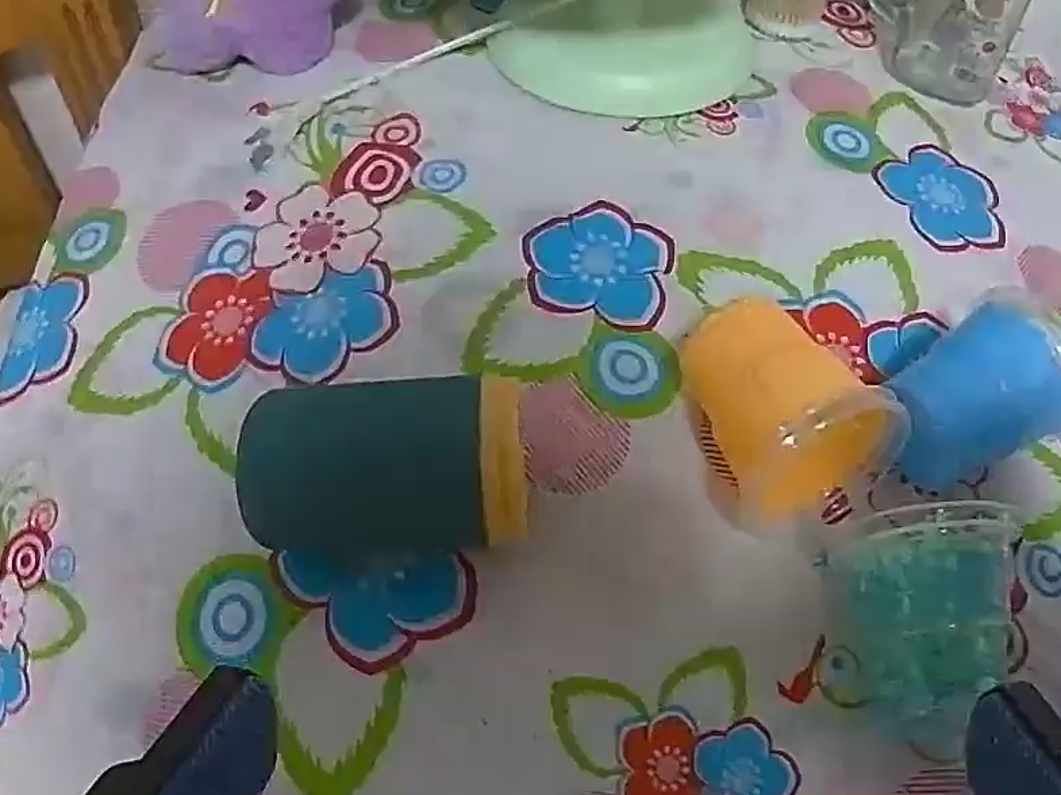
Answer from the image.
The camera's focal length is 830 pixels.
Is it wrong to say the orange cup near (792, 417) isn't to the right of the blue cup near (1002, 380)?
no
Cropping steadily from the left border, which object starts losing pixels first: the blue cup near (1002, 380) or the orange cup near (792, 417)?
the orange cup
